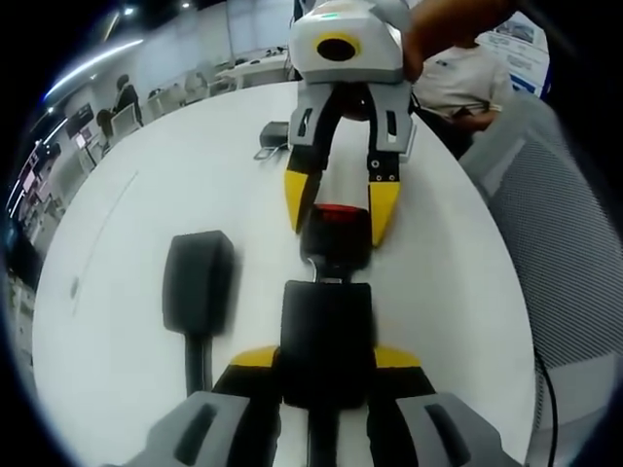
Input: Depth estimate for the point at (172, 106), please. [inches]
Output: 88.5 inches
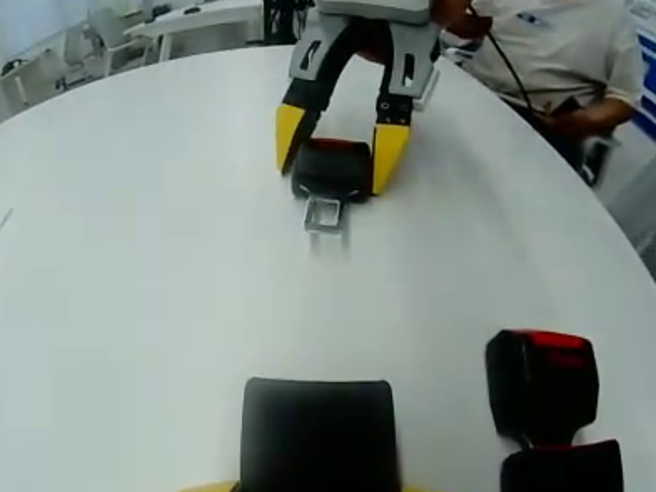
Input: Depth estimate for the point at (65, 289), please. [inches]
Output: 7.0 inches
